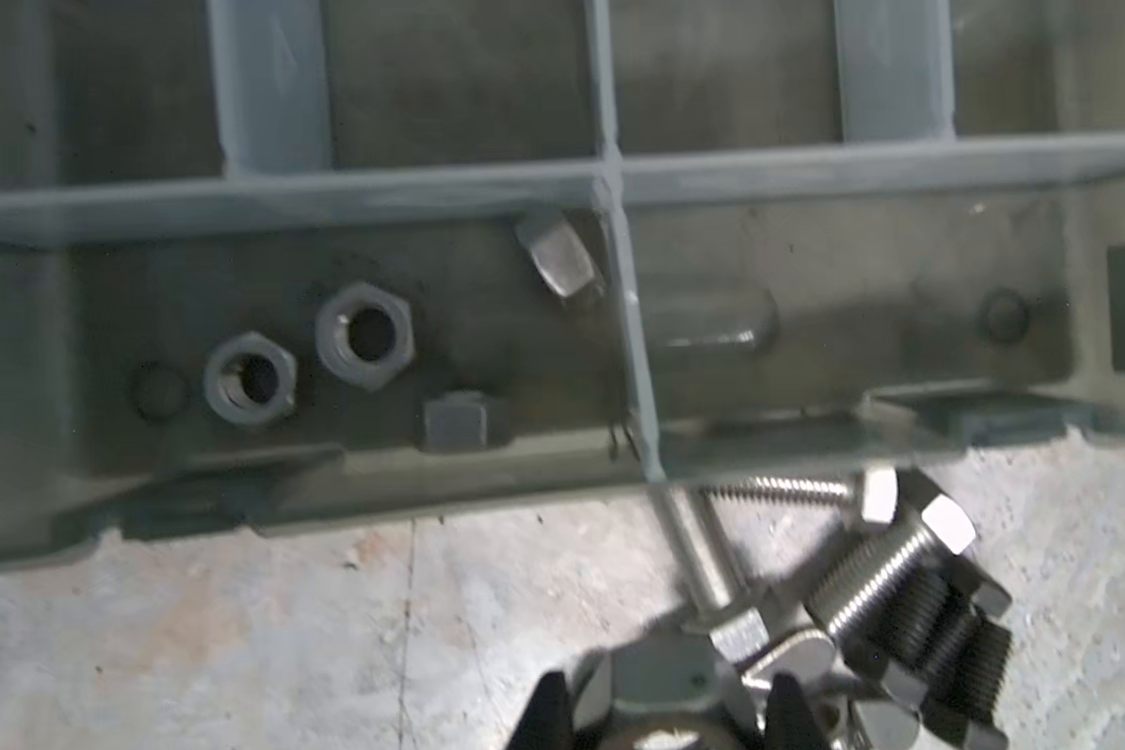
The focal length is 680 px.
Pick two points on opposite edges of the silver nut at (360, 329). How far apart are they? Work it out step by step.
Real size ≈ 2.4 cm
Endpoints: (330, 299), (401, 370)
Size in pixels = √((401 - 330)² + (370 - 299)²) = 100 px
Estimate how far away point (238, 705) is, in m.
0.184
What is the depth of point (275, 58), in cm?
15.0
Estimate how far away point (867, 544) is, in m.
0.191
